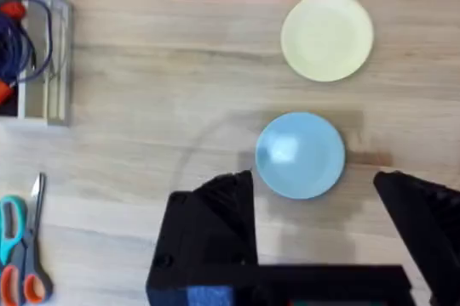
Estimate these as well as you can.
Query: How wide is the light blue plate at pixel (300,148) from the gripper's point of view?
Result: 0.115 m
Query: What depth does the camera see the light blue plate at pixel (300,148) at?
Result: 0.413 m
